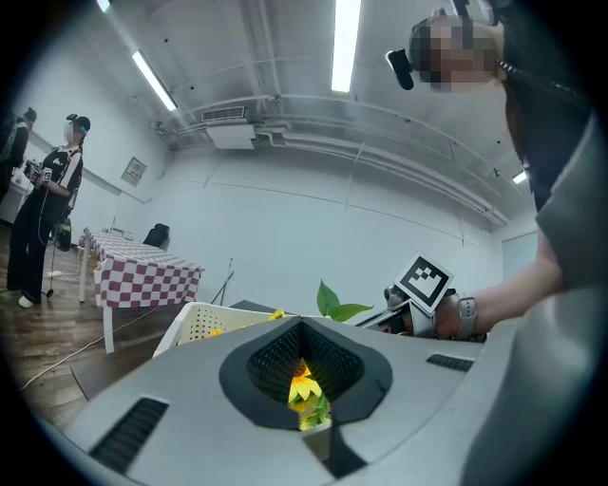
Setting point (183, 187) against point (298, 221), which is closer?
point (298, 221)

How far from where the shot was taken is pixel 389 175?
7.110ft

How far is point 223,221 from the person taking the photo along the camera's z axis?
2.101 m

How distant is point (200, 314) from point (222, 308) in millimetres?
42

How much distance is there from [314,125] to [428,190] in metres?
2.413

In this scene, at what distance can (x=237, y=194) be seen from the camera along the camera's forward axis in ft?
7.215

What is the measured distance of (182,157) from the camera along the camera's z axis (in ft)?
8.413

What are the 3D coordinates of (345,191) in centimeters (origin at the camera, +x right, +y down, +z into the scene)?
(65.3, -80.8, 211.3)

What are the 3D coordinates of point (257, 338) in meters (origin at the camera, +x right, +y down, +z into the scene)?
(-0.026, 0.056, 0.072)

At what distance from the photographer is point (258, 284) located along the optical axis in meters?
1.868

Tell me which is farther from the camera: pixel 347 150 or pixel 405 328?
pixel 347 150

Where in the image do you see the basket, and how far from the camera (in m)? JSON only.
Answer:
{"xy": [204, 324], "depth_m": 0.212}

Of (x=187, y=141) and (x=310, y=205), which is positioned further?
(x=187, y=141)

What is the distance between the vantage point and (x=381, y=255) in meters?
1.869

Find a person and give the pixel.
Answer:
(52, 219)

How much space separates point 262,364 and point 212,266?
7.677 ft

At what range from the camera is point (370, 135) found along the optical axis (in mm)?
2015

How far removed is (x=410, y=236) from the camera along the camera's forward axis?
6.267ft

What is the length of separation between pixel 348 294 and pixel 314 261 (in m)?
0.629
